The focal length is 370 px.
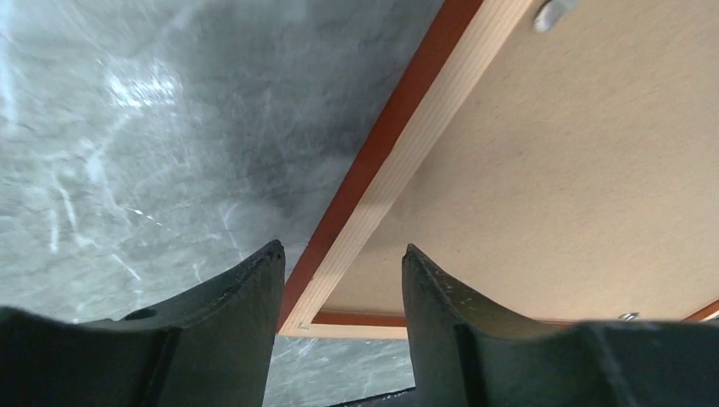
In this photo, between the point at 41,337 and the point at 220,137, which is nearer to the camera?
the point at 41,337

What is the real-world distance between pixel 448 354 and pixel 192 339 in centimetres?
5.0

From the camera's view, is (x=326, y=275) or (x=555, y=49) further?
(x=326, y=275)

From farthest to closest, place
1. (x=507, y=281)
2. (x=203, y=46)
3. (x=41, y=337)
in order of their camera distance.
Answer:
(x=507, y=281), (x=203, y=46), (x=41, y=337)

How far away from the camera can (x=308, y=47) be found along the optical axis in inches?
4.43

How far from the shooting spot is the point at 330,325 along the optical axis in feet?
0.64

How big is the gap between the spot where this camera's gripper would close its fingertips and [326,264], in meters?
0.01

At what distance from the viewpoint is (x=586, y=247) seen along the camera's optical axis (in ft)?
0.73

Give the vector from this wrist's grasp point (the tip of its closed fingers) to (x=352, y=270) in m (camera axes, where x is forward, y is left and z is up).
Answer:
(0.032, -0.003, -0.015)

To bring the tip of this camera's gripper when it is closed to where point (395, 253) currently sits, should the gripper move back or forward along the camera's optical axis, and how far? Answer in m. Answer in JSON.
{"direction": "forward", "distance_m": 0.031}

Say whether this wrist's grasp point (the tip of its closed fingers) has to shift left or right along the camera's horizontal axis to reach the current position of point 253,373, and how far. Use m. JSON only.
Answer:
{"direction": "left", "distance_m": 0.025}

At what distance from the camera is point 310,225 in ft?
0.55

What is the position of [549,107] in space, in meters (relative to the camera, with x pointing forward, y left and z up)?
(0.138, -0.073, 0.037)

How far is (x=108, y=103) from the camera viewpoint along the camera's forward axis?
11.0cm

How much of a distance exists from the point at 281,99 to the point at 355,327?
5.26 inches

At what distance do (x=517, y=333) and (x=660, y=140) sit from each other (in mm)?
163

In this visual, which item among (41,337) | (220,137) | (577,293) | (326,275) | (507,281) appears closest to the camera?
(41,337)

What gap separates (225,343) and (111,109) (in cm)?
8.1

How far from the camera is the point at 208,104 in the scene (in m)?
0.12

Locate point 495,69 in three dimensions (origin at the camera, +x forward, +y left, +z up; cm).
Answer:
(12.2, -4.6, 4.5)

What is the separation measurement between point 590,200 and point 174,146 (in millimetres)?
195

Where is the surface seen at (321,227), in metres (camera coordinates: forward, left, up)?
(0.164, 0.016, -0.010)

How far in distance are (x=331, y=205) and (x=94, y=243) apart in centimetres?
9.7

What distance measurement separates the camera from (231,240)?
162mm

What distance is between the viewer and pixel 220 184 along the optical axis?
0.14 meters

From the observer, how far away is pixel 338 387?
313 millimetres

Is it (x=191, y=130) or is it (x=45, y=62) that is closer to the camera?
(x=45, y=62)
